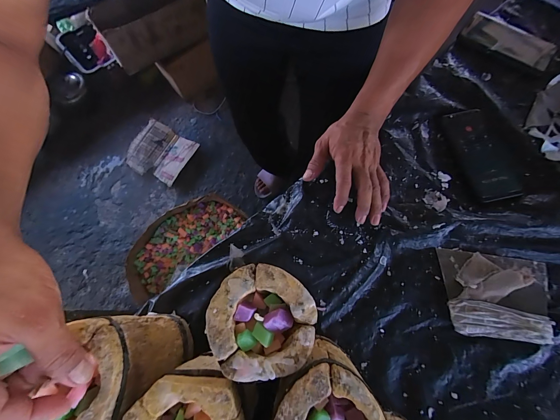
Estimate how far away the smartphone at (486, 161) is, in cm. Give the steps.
Opposite edges: (460, 111), (504, 199)
Physical span across the line of sight ~ 15.7 cm
Apparent span = sqrt((504 - 460)**2 + (199 - 111)**2) = 98 px
Focal length ~ 270 px
Depth = focal length * physical span / apparent span = 270 * 15.7 / 98 = 43.3 cm
